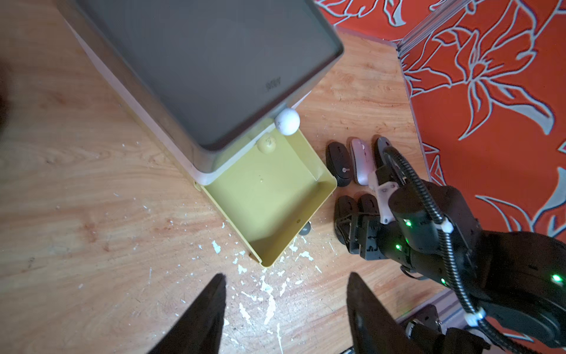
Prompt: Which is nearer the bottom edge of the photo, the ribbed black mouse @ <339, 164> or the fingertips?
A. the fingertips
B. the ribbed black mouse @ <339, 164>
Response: A

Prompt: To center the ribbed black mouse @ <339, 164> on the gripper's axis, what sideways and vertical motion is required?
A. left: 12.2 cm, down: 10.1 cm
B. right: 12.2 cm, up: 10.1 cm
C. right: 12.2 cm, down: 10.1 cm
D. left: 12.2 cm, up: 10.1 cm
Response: C

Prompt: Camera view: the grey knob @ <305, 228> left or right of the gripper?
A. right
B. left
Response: A

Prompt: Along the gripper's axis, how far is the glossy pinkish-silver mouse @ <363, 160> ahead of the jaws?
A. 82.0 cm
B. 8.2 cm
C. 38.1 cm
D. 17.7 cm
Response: C

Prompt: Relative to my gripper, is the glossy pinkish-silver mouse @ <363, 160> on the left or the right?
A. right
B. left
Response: A

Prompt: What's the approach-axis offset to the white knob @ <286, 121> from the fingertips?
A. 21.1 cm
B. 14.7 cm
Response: B

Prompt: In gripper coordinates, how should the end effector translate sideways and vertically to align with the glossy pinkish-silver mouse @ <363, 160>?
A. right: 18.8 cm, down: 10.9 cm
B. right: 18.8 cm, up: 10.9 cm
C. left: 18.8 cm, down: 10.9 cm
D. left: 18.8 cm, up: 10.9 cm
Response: A

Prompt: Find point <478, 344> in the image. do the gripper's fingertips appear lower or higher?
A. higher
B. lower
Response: A

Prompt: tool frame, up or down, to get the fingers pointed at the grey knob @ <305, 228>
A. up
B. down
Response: B

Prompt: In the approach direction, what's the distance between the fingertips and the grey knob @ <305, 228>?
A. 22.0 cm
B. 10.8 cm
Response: A

